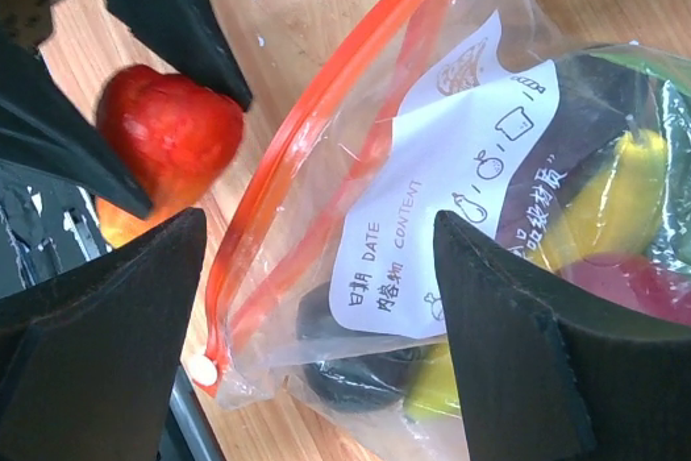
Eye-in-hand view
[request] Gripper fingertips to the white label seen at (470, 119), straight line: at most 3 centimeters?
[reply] no
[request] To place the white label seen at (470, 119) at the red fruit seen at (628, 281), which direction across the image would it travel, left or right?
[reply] right
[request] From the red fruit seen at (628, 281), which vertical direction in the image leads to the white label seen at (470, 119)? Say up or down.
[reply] up
